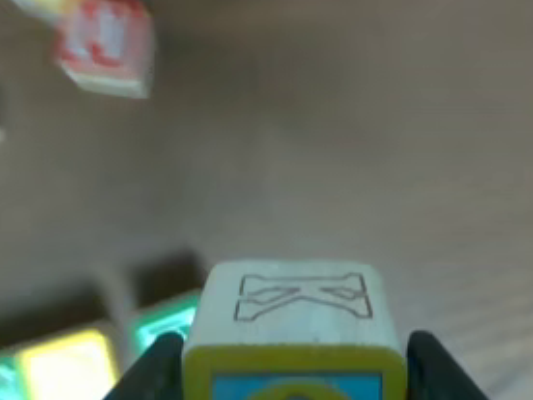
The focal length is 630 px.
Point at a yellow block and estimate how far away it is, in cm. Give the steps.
Location: (70, 371)
Edge pixels: (30, 394), (115, 369)
Span in pixels = √((115 - 30)² + (394 - 369)²) = 89 px
Real span ≈ 3.1 cm
Depth = focal length × real span / span in pixels = 630 × 3.1 / 89 = 21.9 cm
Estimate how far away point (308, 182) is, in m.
0.278
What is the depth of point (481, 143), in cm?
29.2
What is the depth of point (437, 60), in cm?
29.4
